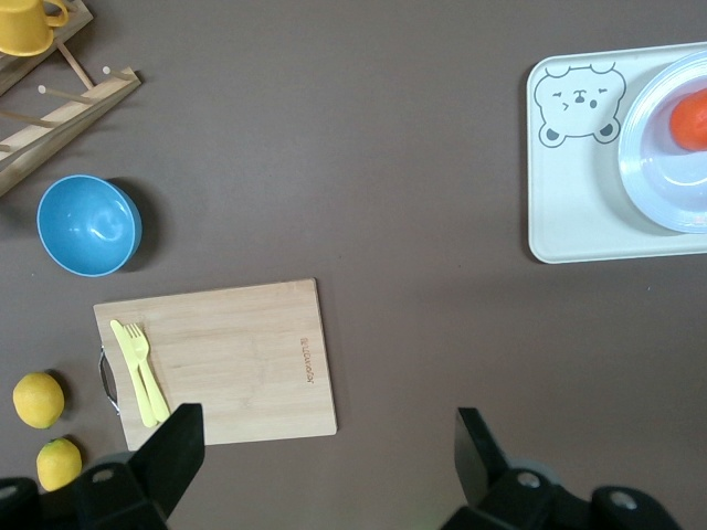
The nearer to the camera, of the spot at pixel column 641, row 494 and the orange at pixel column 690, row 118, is the spot at pixel column 641, row 494.
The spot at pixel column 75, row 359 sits 652 millimetres from the camera.
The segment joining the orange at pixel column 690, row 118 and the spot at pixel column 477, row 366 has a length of 406 millimetres.
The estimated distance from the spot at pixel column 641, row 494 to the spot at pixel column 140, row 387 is 674 millimetres.
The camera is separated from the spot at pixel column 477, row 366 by 622 millimetres.
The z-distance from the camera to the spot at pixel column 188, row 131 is 581 millimetres.
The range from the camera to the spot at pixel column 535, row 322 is 605 millimetres.
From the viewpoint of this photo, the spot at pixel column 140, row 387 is 635 millimetres away.
